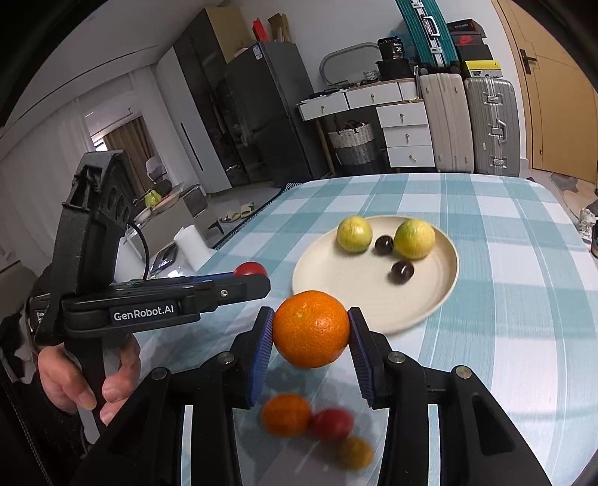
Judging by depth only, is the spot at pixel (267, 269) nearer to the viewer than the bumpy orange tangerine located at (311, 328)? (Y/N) N
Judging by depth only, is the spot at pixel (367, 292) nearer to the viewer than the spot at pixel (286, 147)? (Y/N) Y
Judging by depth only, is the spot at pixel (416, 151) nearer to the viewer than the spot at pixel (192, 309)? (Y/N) N
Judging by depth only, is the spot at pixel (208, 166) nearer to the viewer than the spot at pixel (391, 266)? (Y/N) N
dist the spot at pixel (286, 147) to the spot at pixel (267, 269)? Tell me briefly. Approximately 1654 millimeters.
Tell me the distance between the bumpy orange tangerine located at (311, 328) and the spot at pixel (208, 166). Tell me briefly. Around 2925 millimeters, point to point.
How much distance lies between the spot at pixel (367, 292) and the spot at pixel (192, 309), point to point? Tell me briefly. It comes to 167 millimeters.
